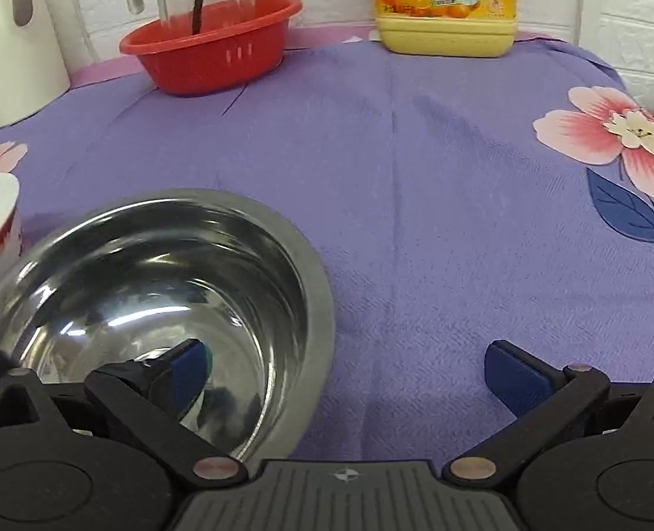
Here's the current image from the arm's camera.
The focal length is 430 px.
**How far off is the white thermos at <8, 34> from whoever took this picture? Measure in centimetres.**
36.2 centimetres.

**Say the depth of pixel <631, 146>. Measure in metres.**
Somewhere near 0.232 metres.

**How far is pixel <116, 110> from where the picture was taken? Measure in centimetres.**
Pixel <116, 110> sits about 37.3 centimetres away.

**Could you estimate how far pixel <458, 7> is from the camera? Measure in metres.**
Pixel <458, 7> sits about 0.336 metres away.

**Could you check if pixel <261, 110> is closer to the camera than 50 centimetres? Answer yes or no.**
yes

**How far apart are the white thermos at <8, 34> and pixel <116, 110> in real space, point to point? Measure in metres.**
Around 0.212 metres, point to point.

